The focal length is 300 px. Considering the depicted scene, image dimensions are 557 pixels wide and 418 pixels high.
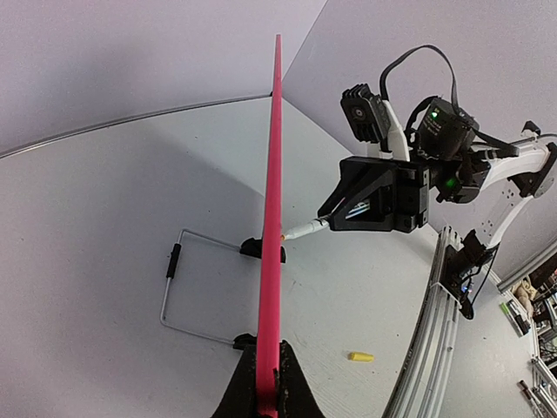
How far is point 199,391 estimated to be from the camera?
0.955 ft

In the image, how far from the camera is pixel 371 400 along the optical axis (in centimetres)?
36.5

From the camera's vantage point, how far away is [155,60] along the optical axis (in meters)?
0.537

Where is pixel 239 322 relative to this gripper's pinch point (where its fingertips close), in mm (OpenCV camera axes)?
(-43, 109, 285)

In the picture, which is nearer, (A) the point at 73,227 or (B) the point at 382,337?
(A) the point at 73,227

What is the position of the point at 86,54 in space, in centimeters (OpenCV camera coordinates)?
(-32.1, -26.0, 40.3)

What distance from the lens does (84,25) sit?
1.182 feet

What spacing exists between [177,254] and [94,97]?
1.171ft

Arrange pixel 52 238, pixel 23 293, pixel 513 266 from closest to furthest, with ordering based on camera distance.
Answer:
pixel 23 293
pixel 52 238
pixel 513 266

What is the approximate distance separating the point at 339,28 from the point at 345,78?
0.563 feet

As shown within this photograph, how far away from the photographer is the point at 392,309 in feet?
1.702

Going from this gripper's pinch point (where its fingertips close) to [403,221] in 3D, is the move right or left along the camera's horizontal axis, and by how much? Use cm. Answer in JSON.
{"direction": "right", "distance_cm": 13.0}

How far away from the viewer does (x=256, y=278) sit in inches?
17.41

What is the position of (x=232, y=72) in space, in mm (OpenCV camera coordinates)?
(-107, -364, 768)

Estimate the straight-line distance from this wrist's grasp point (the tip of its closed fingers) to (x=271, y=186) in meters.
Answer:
0.065

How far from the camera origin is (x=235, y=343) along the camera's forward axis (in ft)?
1.151

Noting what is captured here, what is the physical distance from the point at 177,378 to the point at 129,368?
0.189ft

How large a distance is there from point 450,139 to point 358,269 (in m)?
0.339

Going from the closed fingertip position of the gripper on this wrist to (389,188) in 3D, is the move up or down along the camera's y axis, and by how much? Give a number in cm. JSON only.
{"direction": "up", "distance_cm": 6.6}

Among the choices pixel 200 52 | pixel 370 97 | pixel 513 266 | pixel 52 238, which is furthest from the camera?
pixel 513 266

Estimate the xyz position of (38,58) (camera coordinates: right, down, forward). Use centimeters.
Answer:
(-37.0, -23.1, 33.2)

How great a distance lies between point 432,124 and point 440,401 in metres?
0.470

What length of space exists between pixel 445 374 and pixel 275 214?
0.569 metres

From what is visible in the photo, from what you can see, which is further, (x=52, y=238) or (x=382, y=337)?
(x=382, y=337)

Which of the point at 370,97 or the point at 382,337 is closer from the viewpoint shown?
the point at 370,97

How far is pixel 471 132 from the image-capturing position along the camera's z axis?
0.949 ft

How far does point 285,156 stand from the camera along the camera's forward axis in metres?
0.721
